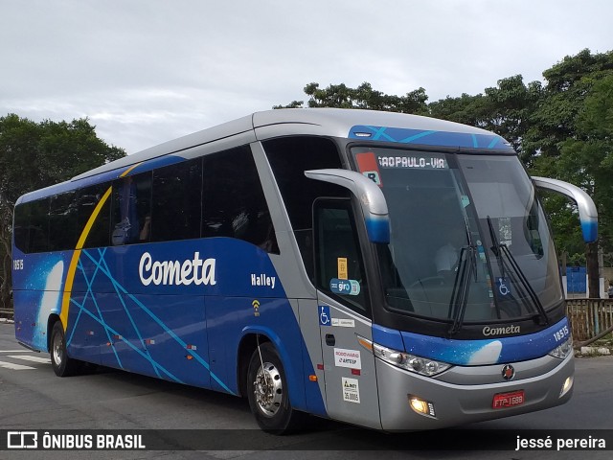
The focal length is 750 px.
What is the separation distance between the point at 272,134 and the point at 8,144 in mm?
35424

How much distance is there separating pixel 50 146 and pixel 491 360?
120ft

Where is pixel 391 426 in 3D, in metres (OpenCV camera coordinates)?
(0.73, 1.70, 6.48)

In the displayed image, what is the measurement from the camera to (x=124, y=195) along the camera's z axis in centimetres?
1186

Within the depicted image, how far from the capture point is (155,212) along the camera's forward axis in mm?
10695

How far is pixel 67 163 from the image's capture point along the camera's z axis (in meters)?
39.8

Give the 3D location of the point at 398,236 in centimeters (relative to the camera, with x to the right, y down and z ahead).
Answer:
(84, 6, 679)

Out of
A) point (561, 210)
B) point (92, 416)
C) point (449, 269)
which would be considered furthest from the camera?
point (561, 210)

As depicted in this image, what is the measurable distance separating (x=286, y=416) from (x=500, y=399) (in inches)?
93.5

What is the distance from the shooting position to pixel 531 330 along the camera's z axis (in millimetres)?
6828

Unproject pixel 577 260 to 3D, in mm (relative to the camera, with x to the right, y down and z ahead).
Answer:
(24328, 2713, 67375)

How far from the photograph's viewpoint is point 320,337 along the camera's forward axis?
7324mm

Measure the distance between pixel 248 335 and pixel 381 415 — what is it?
2.47 metres

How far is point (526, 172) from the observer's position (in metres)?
7.89

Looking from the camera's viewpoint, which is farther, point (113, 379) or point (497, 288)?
point (113, 379)

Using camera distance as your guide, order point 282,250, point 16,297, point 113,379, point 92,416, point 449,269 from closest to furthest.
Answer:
point 449,269, point 282,250, point 92,416, point 113,379, point 16,297

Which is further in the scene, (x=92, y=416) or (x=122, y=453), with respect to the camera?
(x=92, y=416)

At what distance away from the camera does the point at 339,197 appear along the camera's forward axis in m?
7.14

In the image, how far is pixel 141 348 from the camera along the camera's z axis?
11141 millimetres

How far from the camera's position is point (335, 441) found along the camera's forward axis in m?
7.74

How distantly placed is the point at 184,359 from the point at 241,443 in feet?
7.64

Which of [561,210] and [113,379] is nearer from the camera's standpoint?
[113,379]

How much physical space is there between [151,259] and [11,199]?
32794mm
